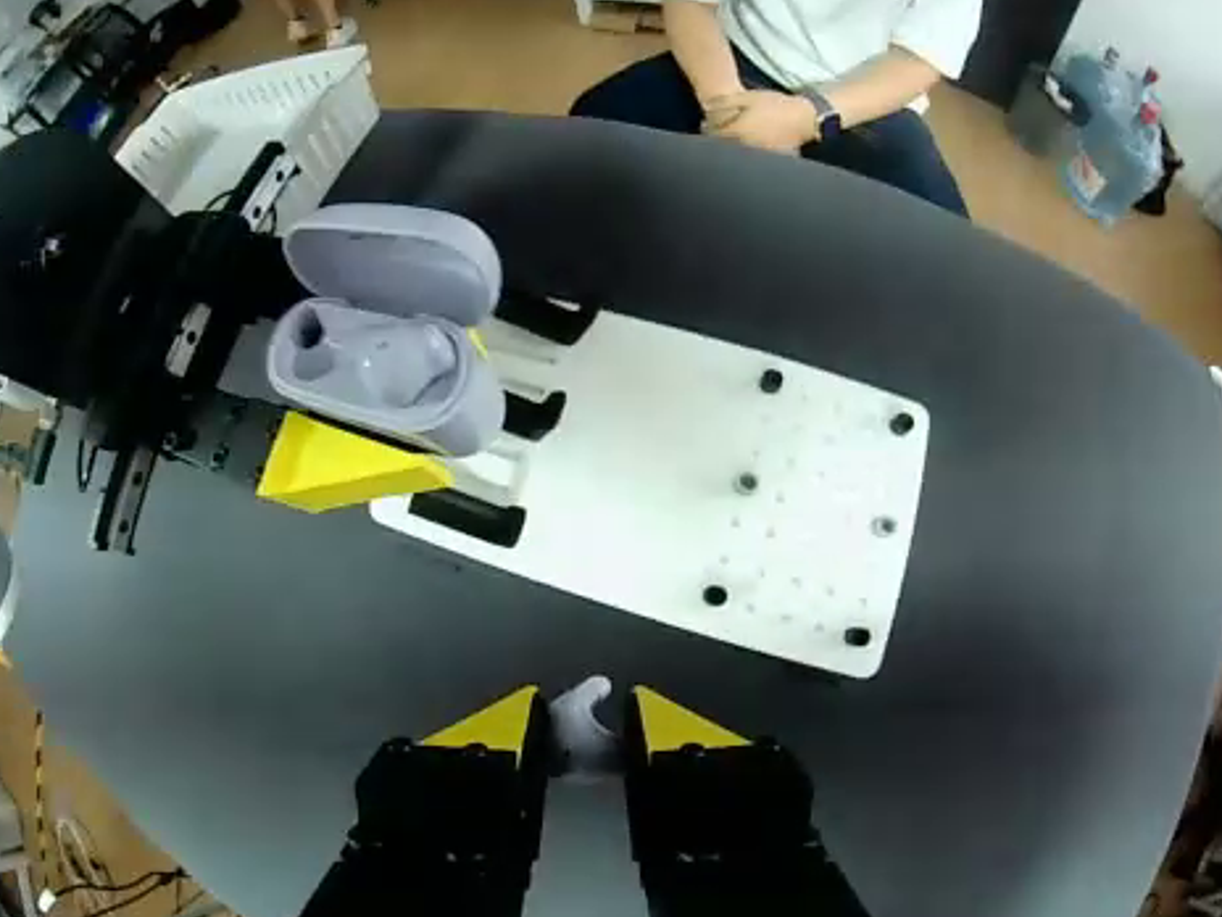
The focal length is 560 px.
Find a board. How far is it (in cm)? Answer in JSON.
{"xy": [807, 554], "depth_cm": 27.8}
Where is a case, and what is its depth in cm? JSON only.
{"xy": [391, 330], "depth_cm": 9.9}
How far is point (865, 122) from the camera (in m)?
0.606
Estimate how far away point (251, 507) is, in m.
0.323
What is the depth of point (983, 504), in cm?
27.8
